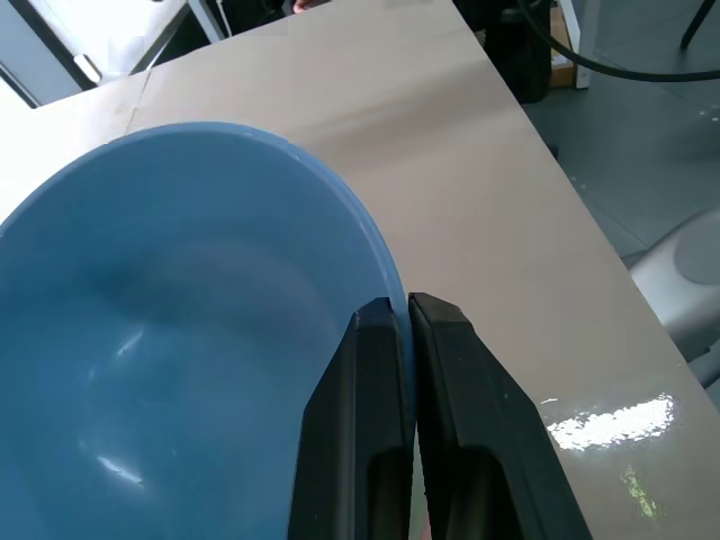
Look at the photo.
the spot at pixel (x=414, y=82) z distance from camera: 371 mm
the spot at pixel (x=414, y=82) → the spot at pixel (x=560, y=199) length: 173 mm
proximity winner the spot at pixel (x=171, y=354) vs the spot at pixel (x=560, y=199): The spot at pixel (x=171, y=354)
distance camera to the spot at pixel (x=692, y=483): 166 mm
